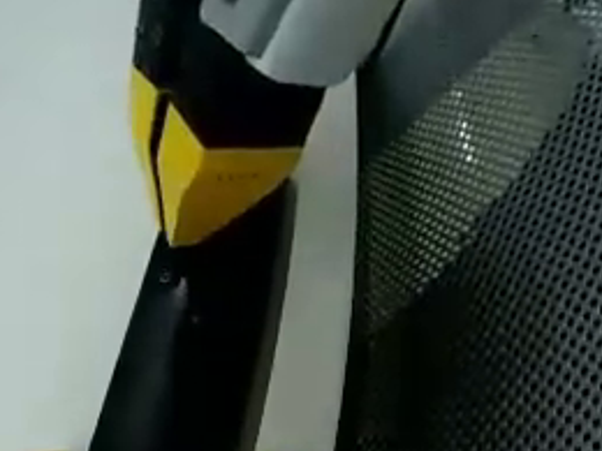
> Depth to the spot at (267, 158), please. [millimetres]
Depth: 111 mm.
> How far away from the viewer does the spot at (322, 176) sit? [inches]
7.5 in, roughly.
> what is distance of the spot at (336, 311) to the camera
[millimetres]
The camera is 159 mm from the spot at (336, 311).
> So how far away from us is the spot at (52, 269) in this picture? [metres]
I'd estimate 0.142 m.
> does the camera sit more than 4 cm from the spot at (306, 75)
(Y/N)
Y
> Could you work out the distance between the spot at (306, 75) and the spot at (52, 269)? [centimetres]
Estimated: 10.6 cm.
